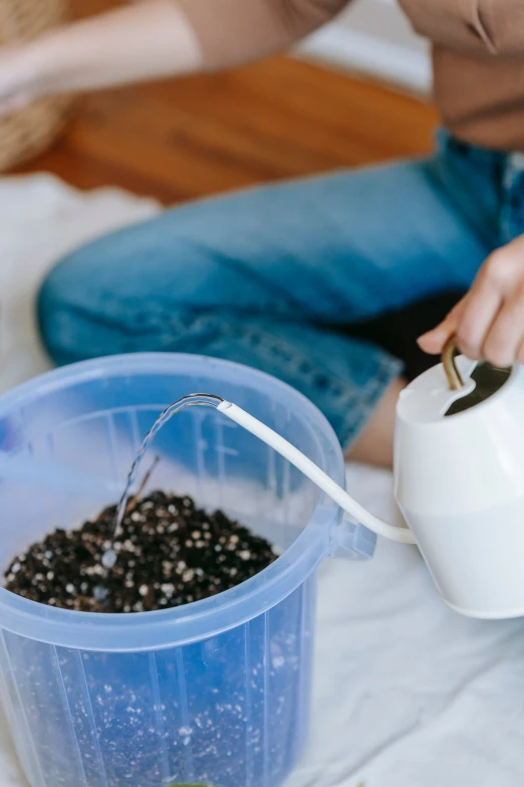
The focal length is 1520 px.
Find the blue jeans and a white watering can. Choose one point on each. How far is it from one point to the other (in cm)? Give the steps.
Blue jeans: pixel (291, 271), depth ≈ 150.8 cm
White watering can: pixel (449, 481), depth ≈ 100.4 cm
Gap across the image ≈ 20.2 cm
Depth gap = 150.8 - 100.4 = 50.4 cm
Distance = √(gap across the image² + depth gap²) = √(20.2² + 50.4²) = 54.3 cm
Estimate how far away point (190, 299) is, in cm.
150.7
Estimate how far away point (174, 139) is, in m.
2.214
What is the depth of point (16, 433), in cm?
121.6
